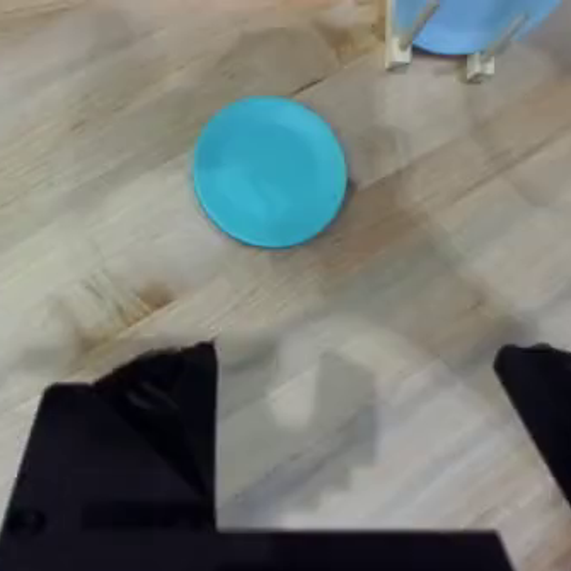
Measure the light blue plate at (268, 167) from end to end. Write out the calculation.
Physical size ≈ 11.3 cm
Opposite edges: (193, 173), (345, 173)
Size in the image = 345 - 193 = 152 px
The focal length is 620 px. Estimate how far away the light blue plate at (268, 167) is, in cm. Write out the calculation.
Distance from the camera = focal length * physical size / size in the image = 620 * 11.3 / 152 = 46.1 cm
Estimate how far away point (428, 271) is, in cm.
46.9
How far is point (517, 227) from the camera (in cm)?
48.3
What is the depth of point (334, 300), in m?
0.457
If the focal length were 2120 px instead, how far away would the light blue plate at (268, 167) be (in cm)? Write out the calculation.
Distance from the camera = focal length * physical size / size in the image = 2120 * 11.3 / 152 = 157.6 cm
